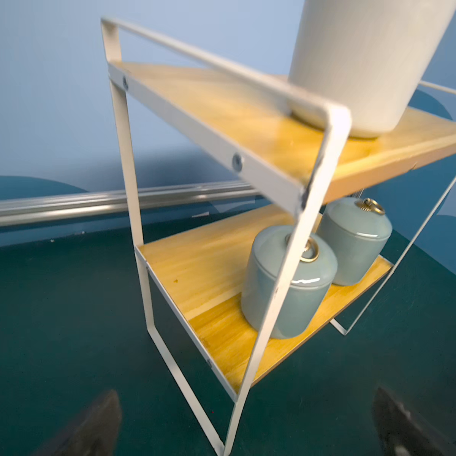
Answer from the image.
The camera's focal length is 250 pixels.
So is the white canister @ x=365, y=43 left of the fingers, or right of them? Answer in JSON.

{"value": "right"}

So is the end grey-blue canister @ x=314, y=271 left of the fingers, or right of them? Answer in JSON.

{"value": "right"}

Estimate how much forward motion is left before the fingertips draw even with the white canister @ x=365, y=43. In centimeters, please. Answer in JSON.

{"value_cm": 8.3}

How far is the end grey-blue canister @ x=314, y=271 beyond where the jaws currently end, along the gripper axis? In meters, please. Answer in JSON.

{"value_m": 0.107}

